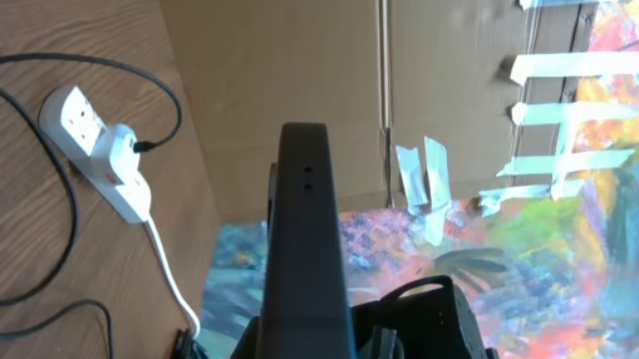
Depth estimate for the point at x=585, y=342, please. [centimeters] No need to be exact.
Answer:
Approximately 139 centimeters
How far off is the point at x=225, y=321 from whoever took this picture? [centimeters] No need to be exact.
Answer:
Approximately 123 centimeters
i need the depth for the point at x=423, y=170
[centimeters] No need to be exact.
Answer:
Approximately 102 centimeters
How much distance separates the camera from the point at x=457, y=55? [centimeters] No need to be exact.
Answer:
Approximately 89 centimeters
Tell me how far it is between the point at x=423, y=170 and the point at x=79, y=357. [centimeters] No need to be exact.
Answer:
Approximately 83 centimeters
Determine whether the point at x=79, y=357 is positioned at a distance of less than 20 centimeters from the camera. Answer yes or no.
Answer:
No
